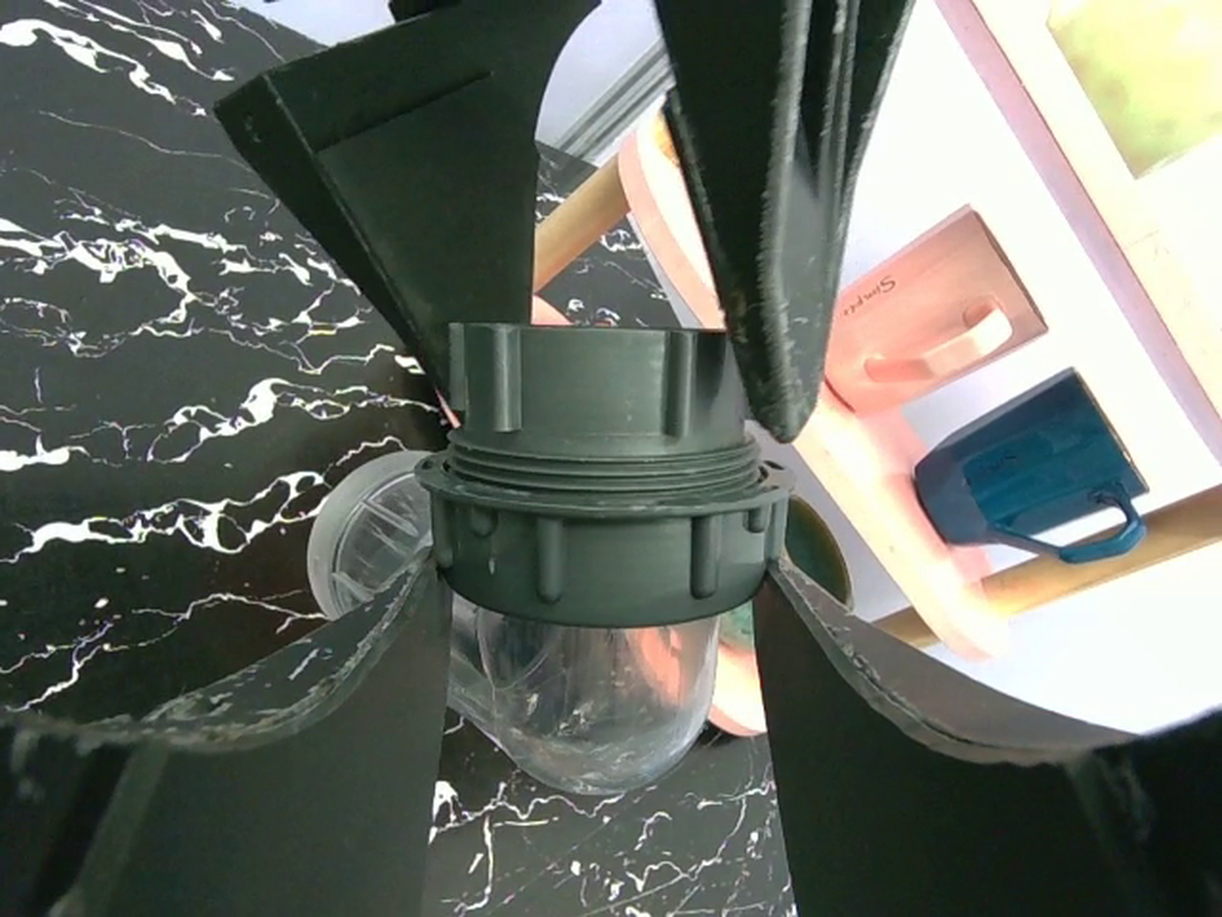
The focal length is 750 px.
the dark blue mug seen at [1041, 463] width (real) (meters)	0.109
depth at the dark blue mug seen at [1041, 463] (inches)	16.6
